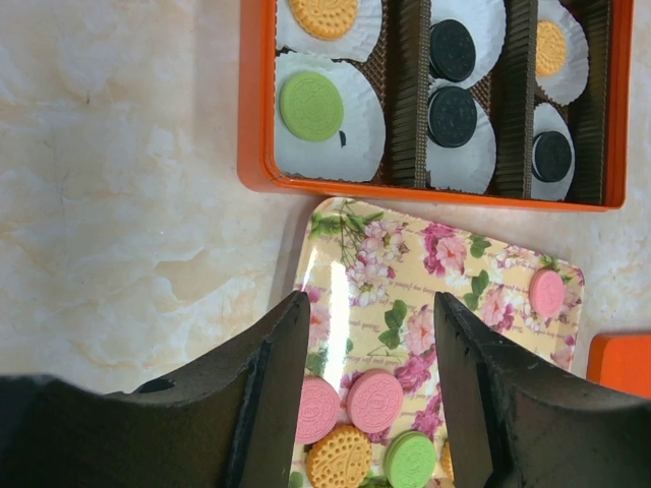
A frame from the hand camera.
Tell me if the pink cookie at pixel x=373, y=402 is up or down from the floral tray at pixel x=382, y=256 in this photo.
down
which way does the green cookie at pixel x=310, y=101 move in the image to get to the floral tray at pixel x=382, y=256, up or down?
down
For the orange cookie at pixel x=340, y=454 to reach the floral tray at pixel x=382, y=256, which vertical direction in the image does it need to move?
up
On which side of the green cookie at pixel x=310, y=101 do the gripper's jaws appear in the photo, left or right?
right
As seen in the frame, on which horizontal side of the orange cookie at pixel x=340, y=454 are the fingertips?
right
